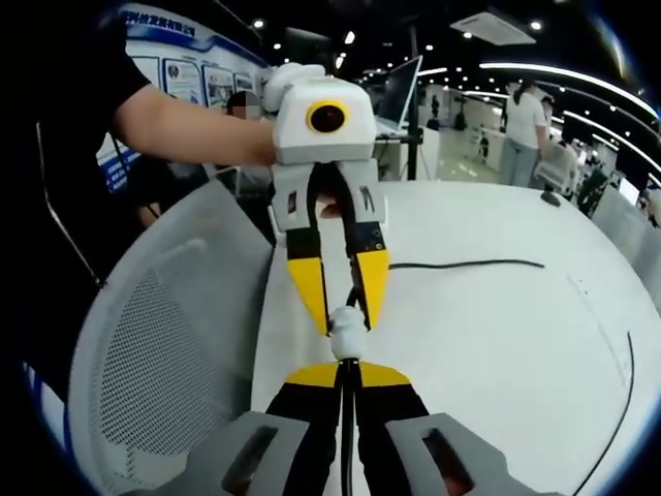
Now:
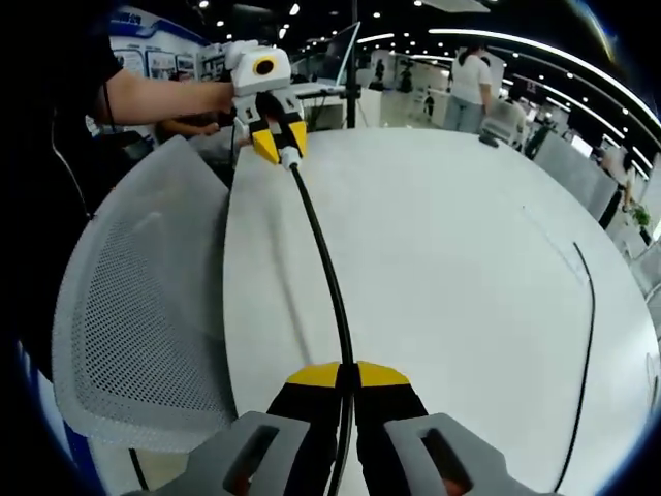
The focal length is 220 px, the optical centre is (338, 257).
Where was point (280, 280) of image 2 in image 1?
hidden
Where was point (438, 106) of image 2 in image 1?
[493, 148]
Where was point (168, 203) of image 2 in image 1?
[196, 267]
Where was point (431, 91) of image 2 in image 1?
[485, 131]
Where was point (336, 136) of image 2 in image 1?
[396, 189]
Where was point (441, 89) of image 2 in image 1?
[494, 128]
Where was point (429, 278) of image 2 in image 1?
[477, 402]
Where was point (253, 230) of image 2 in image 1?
[292, 314]
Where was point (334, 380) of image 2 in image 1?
on the gripper
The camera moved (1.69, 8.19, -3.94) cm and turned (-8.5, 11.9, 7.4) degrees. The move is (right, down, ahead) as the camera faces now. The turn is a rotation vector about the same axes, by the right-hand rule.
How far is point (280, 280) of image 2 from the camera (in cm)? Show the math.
Same point in image 1: hidden, so can't triangulate
Depth by eye ≈ 24.2 cm
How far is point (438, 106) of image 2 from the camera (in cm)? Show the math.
Same point in image 1: (493, 148)
Lens distortion: too large to triangulate
Depth by eye ≈ 317.3 cm
